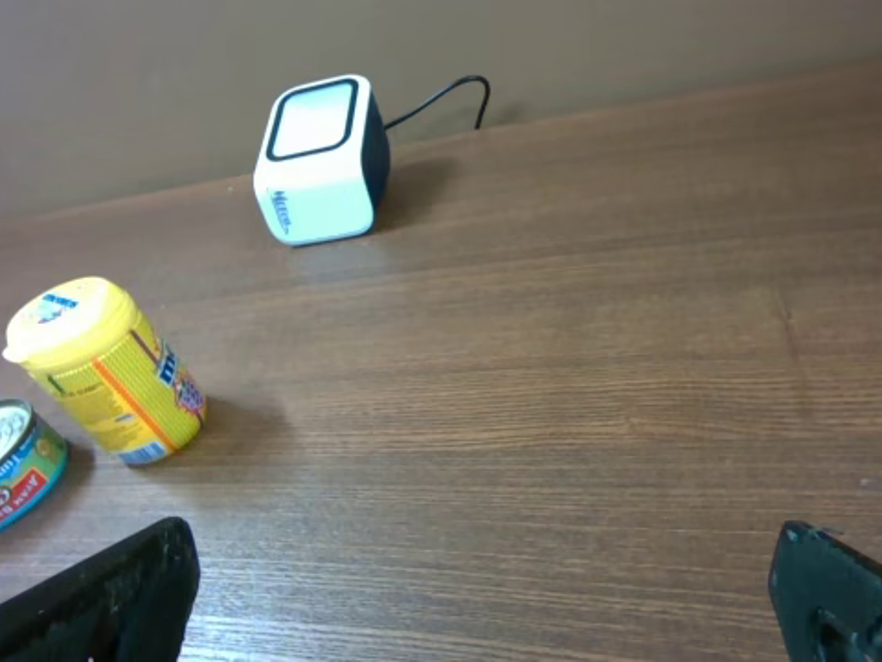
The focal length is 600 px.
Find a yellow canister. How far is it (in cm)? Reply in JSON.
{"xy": [89, 348], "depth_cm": 27.4}
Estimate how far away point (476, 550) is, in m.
0.24
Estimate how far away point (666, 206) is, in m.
0.40
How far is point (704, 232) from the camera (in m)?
0.36
